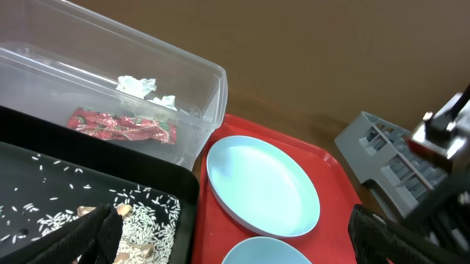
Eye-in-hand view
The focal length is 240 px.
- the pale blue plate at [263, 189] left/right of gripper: right
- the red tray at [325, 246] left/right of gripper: right
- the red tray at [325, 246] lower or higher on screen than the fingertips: lower
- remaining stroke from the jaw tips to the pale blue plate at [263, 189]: 21.6 centimeters
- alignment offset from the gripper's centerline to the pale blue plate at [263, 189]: right by 4.3 centimeters, down by 16.4 centimeters
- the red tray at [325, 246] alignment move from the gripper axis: right by 12.6 centimeters, down by 21.3 centimeters
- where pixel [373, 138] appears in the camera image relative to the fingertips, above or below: above
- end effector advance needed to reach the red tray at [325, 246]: 15.5 centimeters
